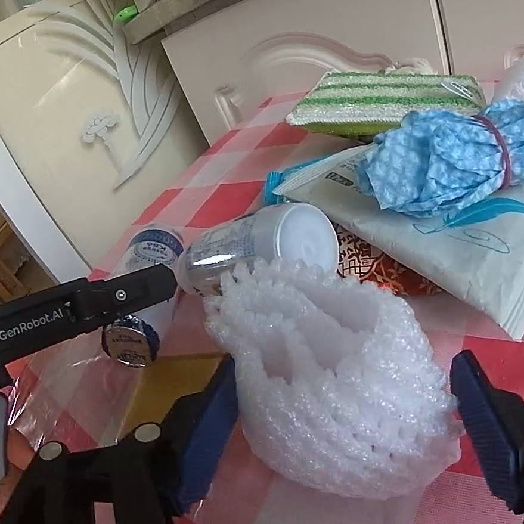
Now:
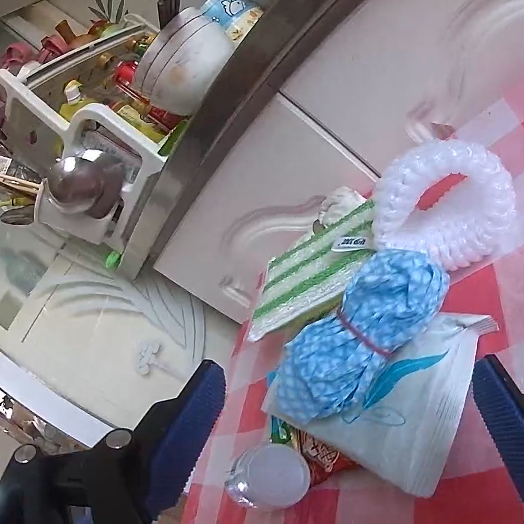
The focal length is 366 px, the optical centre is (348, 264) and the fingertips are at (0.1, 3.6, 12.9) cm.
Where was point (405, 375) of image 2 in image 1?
[510, 212]
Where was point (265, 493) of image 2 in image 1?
[286, 258]
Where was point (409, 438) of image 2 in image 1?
[511, 269]
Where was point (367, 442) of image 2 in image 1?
[454, 257]
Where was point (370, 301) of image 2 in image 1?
out of view
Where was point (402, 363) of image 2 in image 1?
[508, 201]
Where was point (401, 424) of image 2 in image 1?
[504, 252]
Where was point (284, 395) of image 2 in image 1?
[387, 160]
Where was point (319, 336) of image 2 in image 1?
[461, 123]
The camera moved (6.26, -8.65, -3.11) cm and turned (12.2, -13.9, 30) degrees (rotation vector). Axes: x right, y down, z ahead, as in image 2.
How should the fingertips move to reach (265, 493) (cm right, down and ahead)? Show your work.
Match in image 1: (286, 258)
Lens distortion: too large to triangulate
Depth by eye ≈ 16.2 cm
Right of the camera ≈ -4.4 cm
Down from the camera ≈ 12.1 cm
Offset = (right, down, depth) - fingertips = (-4.4, 12.1, 16.2) - (0.1, 3.6, 12.9) = (-4.5, 8.5, 3.3) cm
Between the fingers? no
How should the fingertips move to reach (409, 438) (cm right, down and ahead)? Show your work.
Match in image 1: (511, 269)
Lens distortion: large, but it has little effect on this depth
With the camera's turn undone = (511, 269) rotated by (-12.2, 13.9, -30) degrees = (627, 230)
Parallax in x = 627 - 409 = 218 px
Pixels from centre = 627 - 348 = 279 px
Depth = (focal length * move right - pixels from centre * move ahead) / parallax = (366 * 6.26 - 279 * (-3.11)) / 218 = (2291.16 - (-867.69)) / 218 = 3158.85 / 218 = 14.5 cm
Right of the camera ≈ 2.7 cm
Down from the camera ≈ 7.6 cm
Offset = (right, down, depth) - fingertips = (2.7, 7.6, 14.5) - (0.1, 3.6, 12.9) = (2.6, 4.0, 1.6) cm
Between the fingers? no
